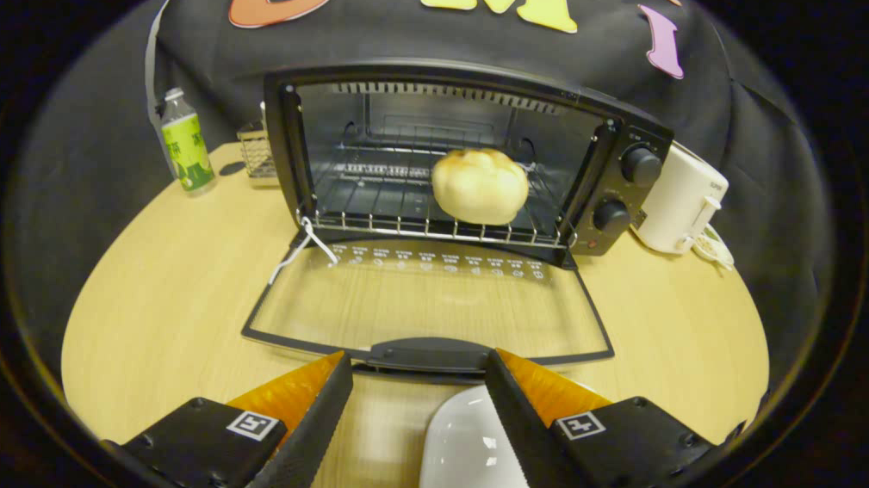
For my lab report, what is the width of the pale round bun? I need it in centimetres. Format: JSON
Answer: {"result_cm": 7.0}
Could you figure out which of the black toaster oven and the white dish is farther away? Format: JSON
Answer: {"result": "black toaster oven"}
